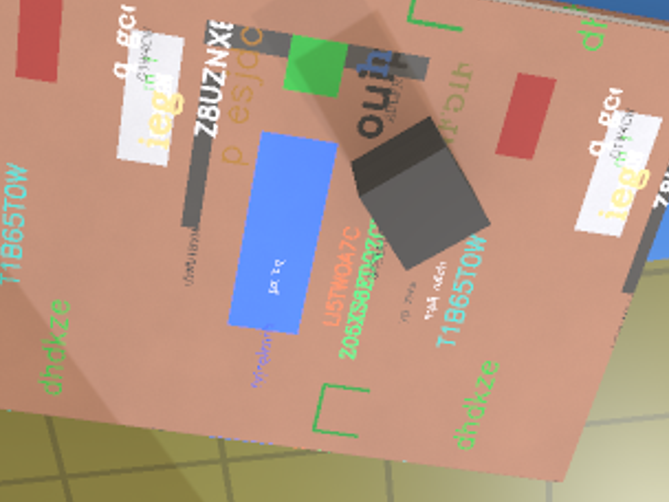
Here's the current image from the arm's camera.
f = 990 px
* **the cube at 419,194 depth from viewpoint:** 11 in
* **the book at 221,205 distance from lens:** 12 in
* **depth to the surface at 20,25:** 11 in
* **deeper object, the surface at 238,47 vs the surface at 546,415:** The surface at 546,415
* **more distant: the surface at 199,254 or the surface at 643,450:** The surface at 643,450
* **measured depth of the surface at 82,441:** 14 in
